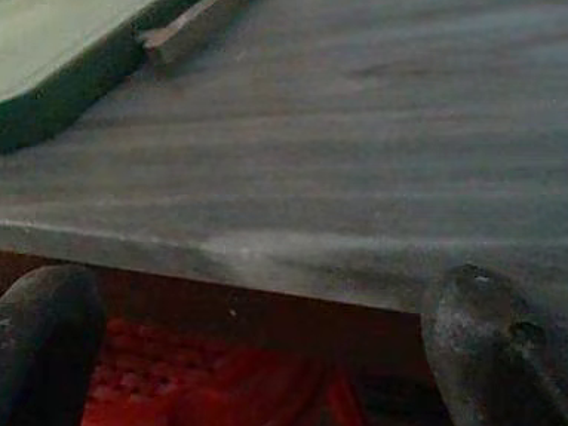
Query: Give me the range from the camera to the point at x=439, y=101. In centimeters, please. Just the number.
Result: 24.1
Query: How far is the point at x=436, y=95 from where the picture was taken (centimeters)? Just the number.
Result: 24.7
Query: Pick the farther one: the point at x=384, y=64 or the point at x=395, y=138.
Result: point at x=384, y=64
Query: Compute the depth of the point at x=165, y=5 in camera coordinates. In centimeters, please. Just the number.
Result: 39.8
